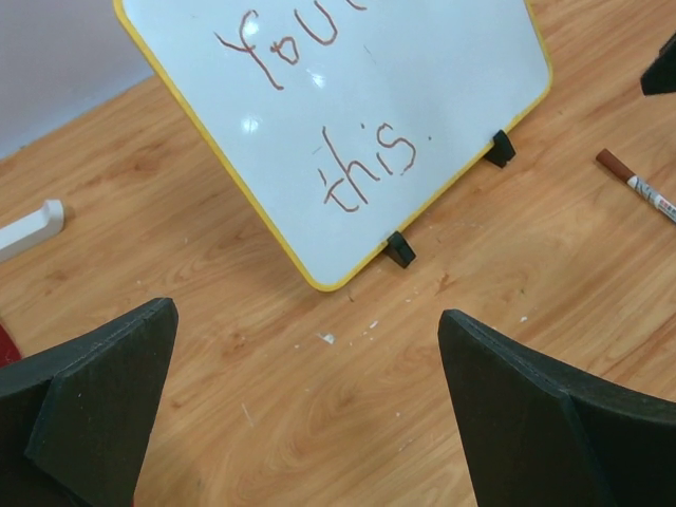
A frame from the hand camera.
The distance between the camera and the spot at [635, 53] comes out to fifty-four centimetres.
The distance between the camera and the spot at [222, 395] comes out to thirty-eight centimetres.
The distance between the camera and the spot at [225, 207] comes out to forty-nine centimetres.
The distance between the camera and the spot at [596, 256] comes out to forty-one centimetres.
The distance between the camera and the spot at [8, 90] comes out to fifty-five centimetres.
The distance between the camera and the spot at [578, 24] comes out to fifty-eight centimetres.
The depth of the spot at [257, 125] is thirty-four centimetres.
